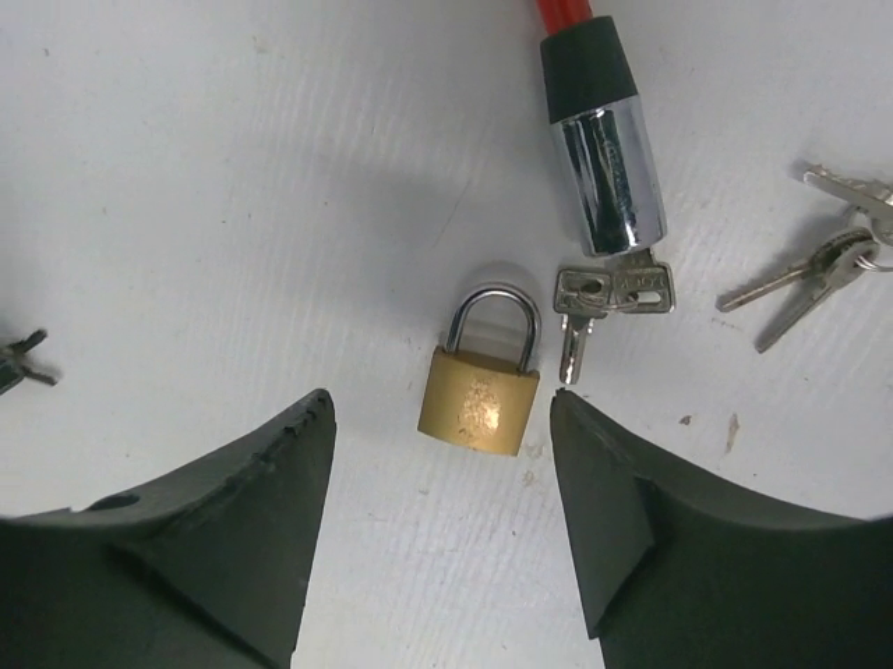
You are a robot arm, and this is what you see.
- Determine the 3D coordinates of the small brass padlock in the camera frame, defined as x right, y down, z forward, and express them in meters.
= (0.010, 0.020, 0.183)
- What are the camera-frame x, y, z coordinates of the thin key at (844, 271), in meters? The axes are x right, y down, z forward.
= (0.117, -0.020, 0.159)
